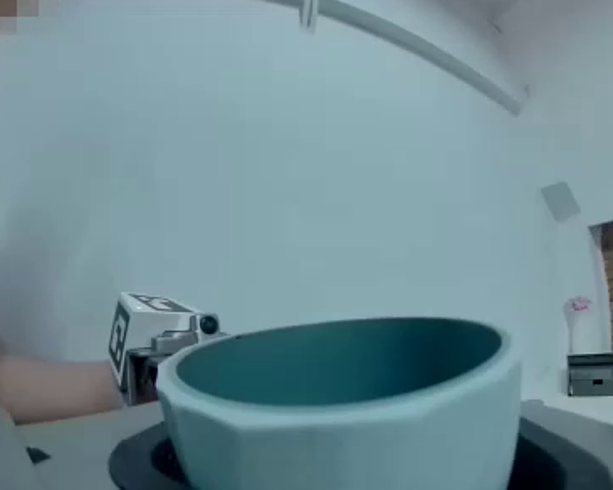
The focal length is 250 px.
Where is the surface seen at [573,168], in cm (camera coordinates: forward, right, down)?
(82.1, 130.2, -41.8)

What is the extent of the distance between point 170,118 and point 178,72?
134mm

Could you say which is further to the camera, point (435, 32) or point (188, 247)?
point (435, 32)

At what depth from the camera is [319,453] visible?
0.126 ft

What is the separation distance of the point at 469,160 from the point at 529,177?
1.597 feet

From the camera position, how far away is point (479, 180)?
2.523 feet

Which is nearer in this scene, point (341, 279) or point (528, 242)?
point (341, 279)

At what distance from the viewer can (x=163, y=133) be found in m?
0.50

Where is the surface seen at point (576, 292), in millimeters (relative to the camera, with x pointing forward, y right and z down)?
(784, 1280, 216)

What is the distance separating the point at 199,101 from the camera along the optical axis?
1.759 feet

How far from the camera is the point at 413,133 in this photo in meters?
0.71

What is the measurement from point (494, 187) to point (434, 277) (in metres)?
0.51

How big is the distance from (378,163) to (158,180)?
1.711 ft

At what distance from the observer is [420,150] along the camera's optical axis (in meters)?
0.71

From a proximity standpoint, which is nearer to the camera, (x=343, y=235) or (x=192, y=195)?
(x=192, y=195)

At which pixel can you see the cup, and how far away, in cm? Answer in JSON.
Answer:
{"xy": [345, 469], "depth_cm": 3.7}

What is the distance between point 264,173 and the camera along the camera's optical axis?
1.808 feet

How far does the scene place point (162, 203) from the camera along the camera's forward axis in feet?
1.58
